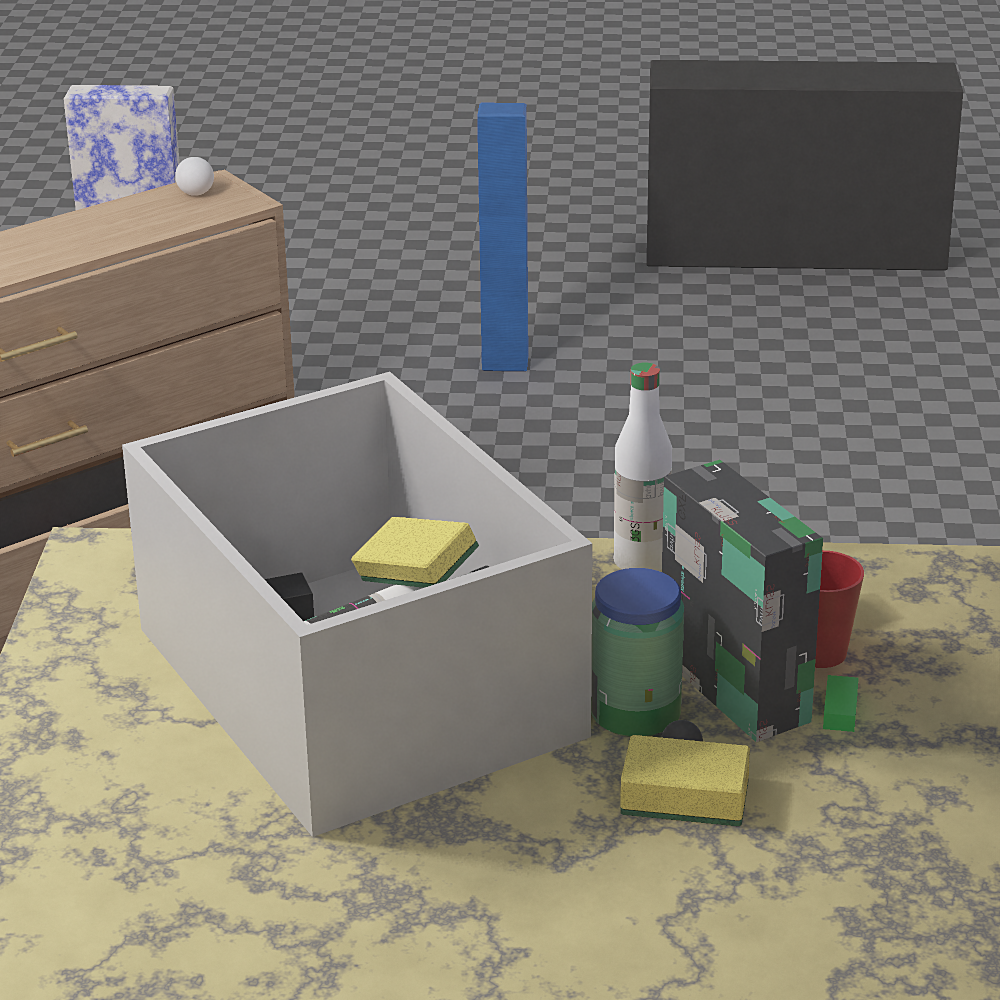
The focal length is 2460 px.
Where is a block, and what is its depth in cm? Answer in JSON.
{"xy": [840, 703], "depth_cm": 239.5}
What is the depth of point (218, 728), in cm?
240.4
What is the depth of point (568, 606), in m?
2.292
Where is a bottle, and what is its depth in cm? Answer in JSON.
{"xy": [641, 475], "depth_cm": 257.6}
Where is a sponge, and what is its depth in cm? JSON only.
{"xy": [415, 552], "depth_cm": 233.3}
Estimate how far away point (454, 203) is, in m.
5.491
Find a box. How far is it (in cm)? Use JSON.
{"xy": [744, 597], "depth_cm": 231.9}
